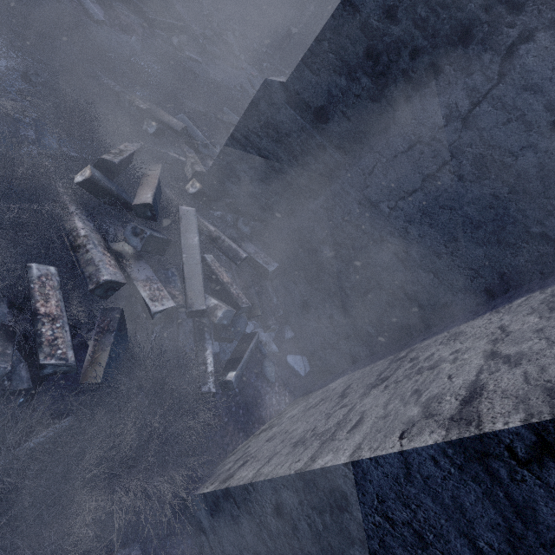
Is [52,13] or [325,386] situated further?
[52,13]

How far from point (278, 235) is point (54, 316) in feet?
10.3

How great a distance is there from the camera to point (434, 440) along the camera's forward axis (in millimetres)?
1128

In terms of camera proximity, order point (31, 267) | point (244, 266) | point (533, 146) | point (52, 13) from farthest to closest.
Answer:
point (52, 13), point (244, 266), point (533, 146), point (31, 267)

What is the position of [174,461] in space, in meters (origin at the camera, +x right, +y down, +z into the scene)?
(-0.86, 1.54, 2.32)

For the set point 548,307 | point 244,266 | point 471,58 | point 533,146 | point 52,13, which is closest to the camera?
point 548,307

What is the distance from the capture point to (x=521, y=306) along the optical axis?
7.14ft

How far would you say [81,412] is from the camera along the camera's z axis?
221cm

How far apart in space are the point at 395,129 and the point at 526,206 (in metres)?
1.61

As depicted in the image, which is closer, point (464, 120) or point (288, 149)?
point (464, 120)

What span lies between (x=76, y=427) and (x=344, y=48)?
14.5 feet

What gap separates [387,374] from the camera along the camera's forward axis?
2.49m

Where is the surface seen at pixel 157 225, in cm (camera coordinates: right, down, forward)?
(-159, -68, 367)

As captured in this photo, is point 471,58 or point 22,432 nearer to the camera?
point 22,432

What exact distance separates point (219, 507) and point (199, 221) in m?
3.30

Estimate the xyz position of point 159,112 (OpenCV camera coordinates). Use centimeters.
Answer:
(-202, -285, 478)

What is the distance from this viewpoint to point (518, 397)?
1.09 m

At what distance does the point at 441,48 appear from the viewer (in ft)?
9.62

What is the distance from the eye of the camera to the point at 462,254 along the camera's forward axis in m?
3.06

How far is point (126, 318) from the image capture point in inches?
105

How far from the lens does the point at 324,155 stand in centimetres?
375

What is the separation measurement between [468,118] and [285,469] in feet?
12.0

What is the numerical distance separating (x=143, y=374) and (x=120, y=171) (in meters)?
2.49
